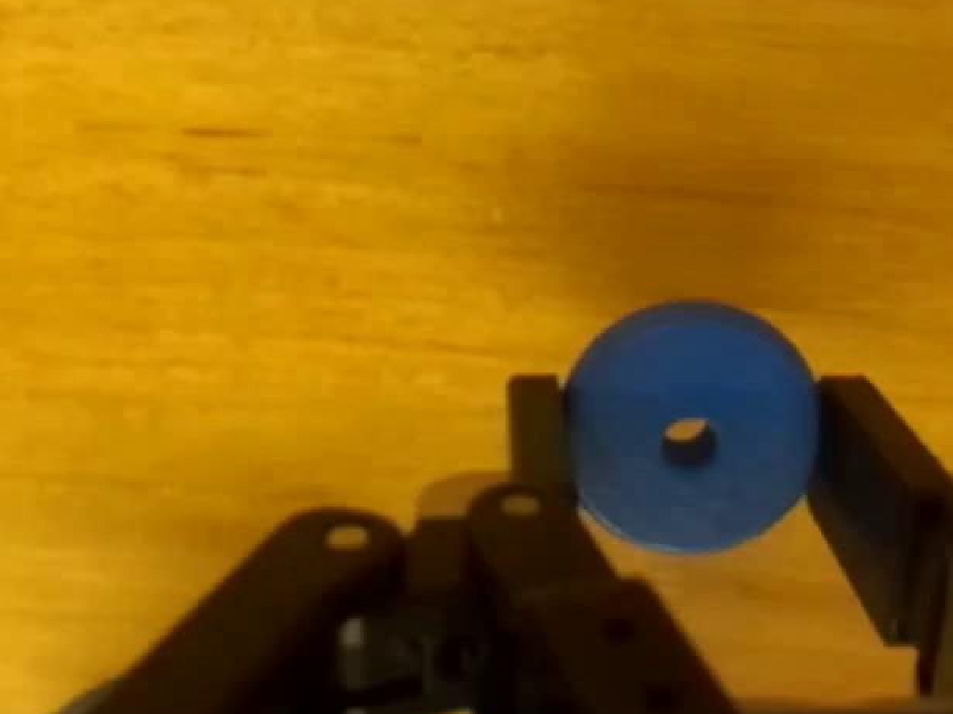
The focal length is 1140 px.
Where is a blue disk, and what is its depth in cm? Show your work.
Position in the image: (687, 486)
Endpoints: (692, 302), (692, 553)
Size in the image = 553 - 302 = 251 px
Physical size ≈ 3.6 cm
Distance = focal length · physical size / size in the image = 1140 · 3.6 / 251 = 16.4 cm
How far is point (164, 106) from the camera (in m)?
0.191
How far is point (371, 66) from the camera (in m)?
0.187
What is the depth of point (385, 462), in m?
0.205
